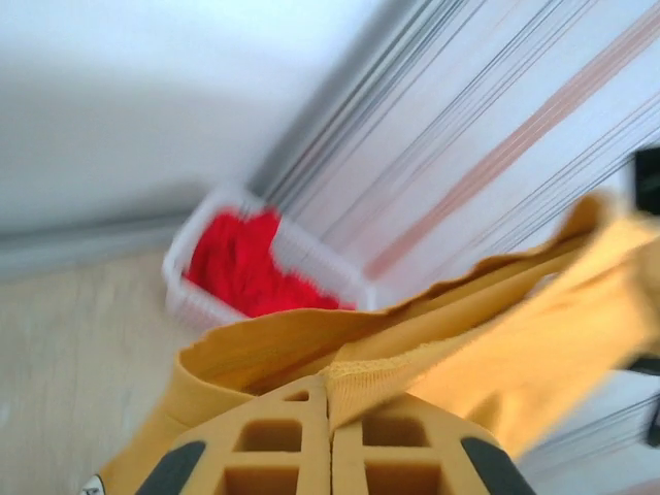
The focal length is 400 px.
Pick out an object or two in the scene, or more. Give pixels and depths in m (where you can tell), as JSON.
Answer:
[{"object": "ribbed hem", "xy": [392, 380]}, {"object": "basket", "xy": [222, 206], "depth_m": 0.684}]

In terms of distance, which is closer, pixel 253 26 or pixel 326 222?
pixel 253 26

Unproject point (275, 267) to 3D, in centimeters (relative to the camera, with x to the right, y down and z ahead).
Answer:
(-9.2, 4.2, 74.2)

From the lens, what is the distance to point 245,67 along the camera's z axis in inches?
23.26

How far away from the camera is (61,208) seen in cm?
58.3

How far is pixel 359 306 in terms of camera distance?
0.753 meters

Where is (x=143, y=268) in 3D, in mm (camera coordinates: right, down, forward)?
(-277, 36, 610)

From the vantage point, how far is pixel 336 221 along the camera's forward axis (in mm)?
800

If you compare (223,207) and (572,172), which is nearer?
(572,172)

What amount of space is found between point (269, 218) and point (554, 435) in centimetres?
59.7

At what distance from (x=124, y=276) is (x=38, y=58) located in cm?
29.5

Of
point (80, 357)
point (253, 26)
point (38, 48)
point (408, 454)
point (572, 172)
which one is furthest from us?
point (572, 172)

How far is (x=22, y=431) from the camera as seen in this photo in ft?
1.298

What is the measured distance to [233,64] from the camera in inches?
22.43

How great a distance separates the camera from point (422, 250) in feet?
2.365

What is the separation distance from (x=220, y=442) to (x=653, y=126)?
675mm

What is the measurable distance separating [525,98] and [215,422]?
0.663 meters

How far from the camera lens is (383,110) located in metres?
0.711
